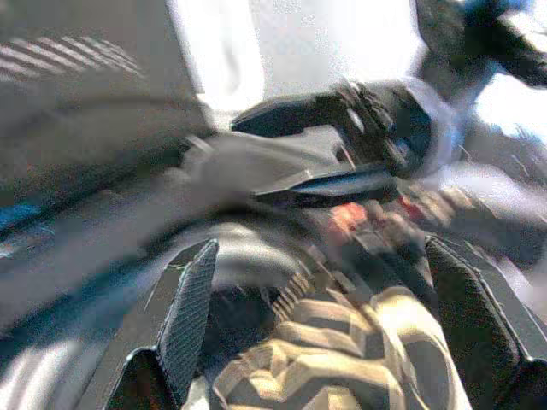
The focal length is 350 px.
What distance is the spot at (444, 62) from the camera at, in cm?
The camera is 17.2 cm from the spot at (444, 62).
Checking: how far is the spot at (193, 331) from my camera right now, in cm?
8.5 cm, roughly.
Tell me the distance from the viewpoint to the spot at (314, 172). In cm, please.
I'd estimate 18.2 cm.
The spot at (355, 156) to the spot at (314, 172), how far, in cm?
3.2 cm or so.
